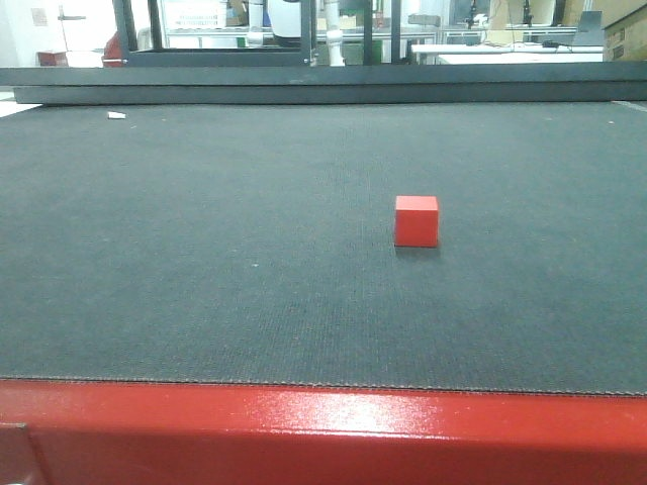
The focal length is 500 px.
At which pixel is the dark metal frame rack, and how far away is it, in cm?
(305, 56), 182.6 cm
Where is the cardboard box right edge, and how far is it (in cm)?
(624, 38), 109.8 cm
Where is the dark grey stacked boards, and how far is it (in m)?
(525, 81), 1.037 m
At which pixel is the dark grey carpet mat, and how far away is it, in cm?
(228, 244), 45.0 cm
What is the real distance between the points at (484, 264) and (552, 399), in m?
0.152
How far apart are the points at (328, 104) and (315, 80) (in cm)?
5.7
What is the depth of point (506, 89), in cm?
105.0
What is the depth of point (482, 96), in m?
1.060
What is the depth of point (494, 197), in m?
0.539
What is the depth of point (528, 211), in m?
0.503
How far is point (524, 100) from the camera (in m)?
1.047
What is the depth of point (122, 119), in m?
0.988
